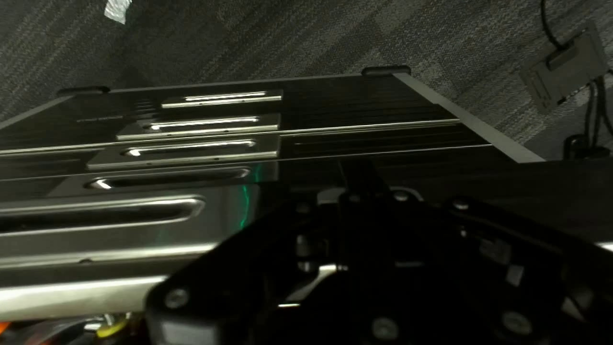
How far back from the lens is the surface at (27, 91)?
96.2cm.
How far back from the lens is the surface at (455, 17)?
88.6cm.
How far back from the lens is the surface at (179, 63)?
93.3cm.
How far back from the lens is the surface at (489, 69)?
94.2cm.
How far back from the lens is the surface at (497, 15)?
88.6cm.
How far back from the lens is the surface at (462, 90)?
96.5cm.
